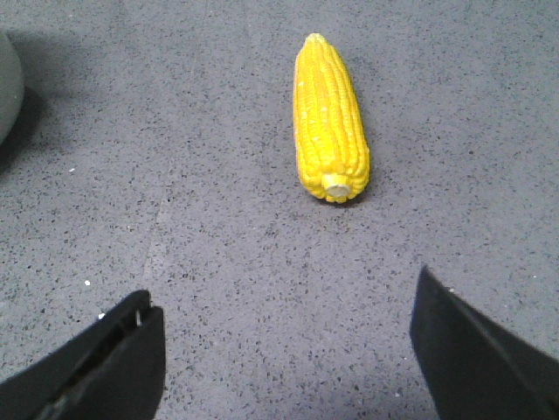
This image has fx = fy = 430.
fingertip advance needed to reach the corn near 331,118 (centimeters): 20.5
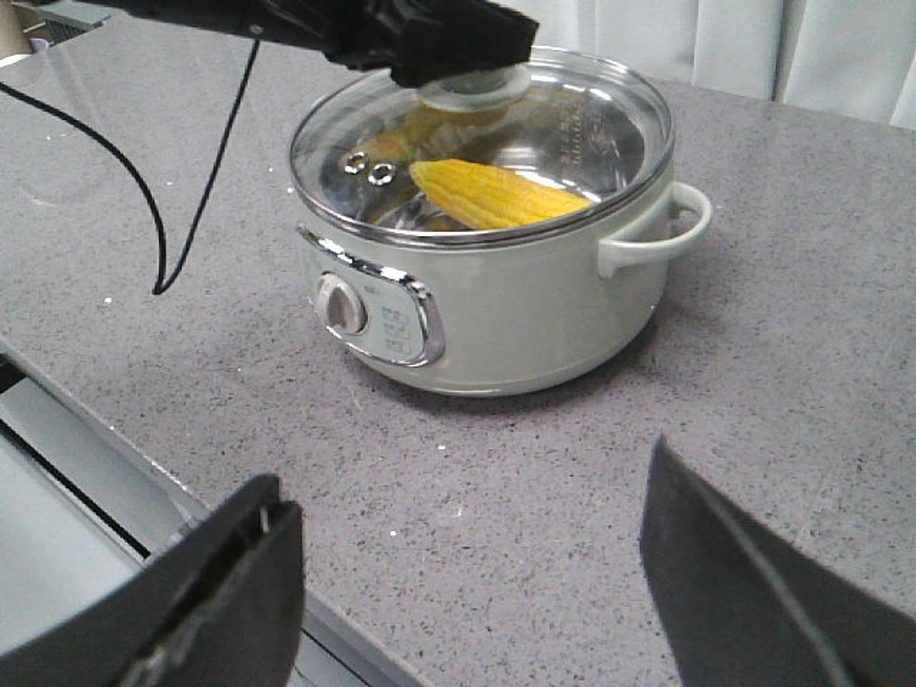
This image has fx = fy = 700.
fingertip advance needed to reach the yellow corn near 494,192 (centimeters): 37.7
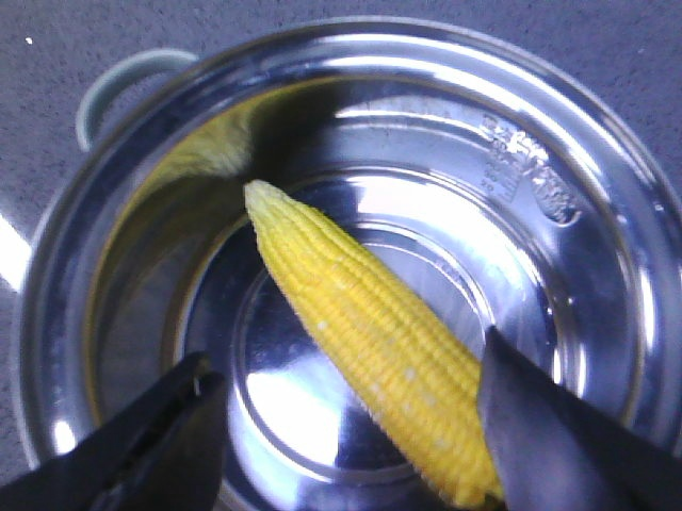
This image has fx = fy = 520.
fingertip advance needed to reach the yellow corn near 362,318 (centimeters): 9.7
